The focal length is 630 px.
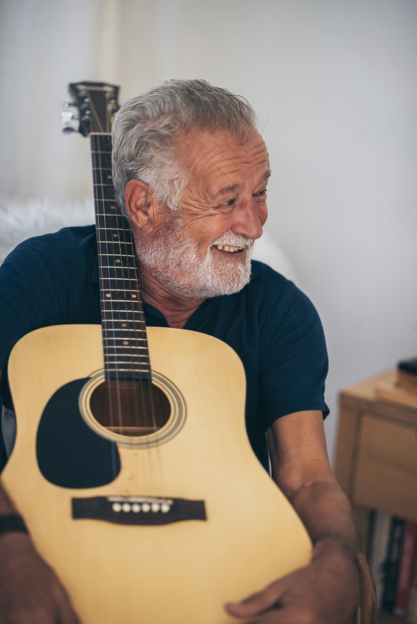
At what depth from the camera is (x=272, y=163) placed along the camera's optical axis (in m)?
2.04

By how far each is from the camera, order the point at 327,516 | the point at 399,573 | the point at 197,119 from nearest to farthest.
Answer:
the point at 327,516
the point at 197,119
the point at 399,573

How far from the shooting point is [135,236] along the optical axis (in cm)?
125

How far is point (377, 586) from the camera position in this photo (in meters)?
1.88

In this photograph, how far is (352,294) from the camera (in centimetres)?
212

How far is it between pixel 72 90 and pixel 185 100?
0.42 meters

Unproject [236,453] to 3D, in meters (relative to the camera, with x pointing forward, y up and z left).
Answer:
(0.92, -0.21, -0.04)

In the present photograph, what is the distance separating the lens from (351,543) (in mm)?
923

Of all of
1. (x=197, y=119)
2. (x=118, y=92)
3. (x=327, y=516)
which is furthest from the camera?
(x=118, y=92)

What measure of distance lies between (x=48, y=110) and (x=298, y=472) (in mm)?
1480

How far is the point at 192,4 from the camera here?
1902 mm

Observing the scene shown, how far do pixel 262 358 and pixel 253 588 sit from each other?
1.70 feet

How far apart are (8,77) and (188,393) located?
1444 mm

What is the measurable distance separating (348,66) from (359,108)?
0.13 metres

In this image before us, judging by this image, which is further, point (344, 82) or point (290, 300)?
point (344, 82)

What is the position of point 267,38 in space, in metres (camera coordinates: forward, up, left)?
(1.92, 0.83, -0.18)

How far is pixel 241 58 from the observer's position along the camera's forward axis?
74.9 inches

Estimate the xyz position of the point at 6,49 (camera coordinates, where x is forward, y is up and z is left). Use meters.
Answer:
(1.96, 0.82, 0.63)

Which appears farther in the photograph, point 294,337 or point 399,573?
point 399,573

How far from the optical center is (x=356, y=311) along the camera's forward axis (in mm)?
2121

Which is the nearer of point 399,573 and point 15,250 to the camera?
point 15,250

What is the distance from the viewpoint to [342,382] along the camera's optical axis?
2.18 meters

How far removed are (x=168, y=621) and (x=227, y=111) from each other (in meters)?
0.83
